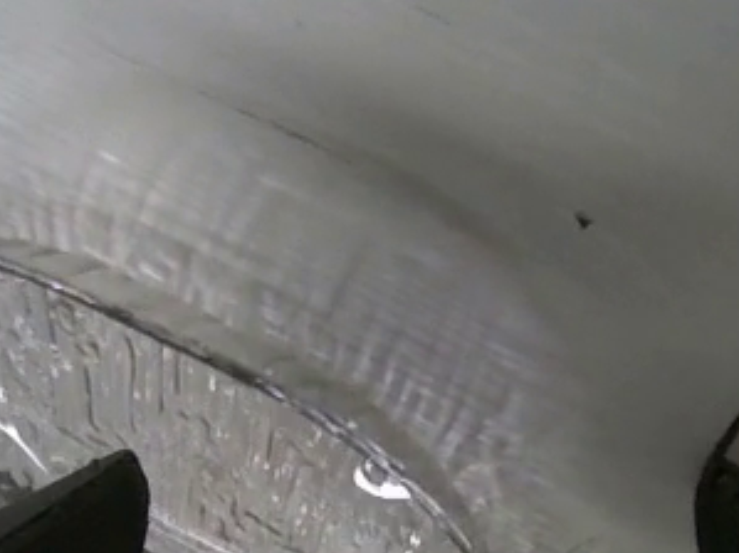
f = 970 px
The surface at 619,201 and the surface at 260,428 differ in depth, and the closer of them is the surface at 619,201.
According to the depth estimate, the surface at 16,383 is 21.8 cm from the camera.
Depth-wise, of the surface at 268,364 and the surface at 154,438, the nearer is the surface at 268,364.
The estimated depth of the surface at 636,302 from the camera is 12.6 cm.
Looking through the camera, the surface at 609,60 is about 10.5 cm away.
